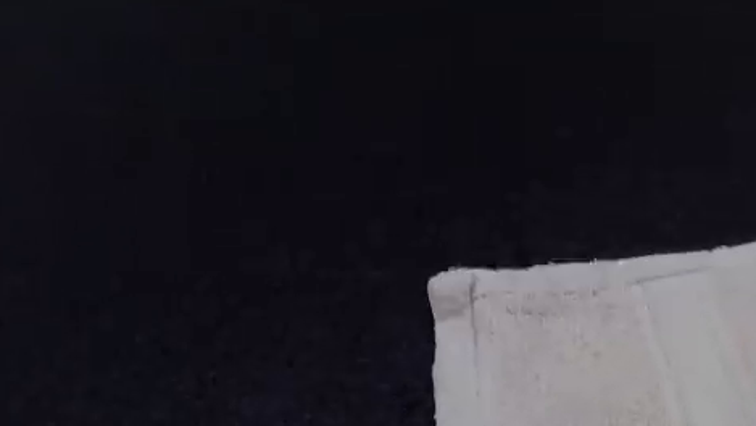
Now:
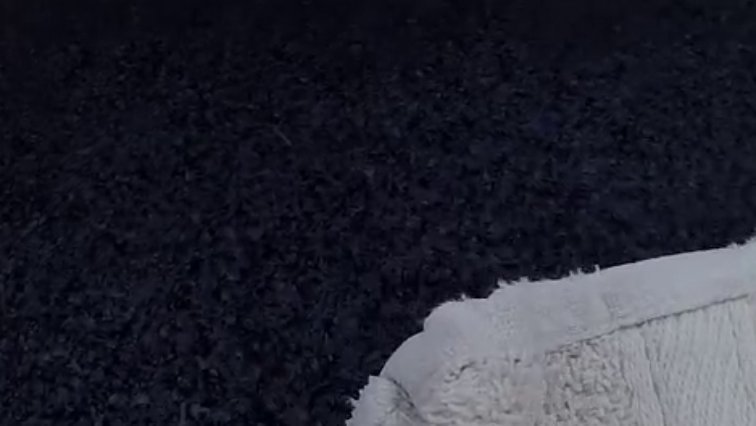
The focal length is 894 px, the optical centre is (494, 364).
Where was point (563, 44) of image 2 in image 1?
[640, 175]
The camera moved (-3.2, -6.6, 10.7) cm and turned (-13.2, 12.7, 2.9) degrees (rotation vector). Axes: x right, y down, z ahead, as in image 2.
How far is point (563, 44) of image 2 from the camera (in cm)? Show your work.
In image 1: (640, 175)
Lens distortion: too large to triangulate
Estimated depth: about 16.1 cm
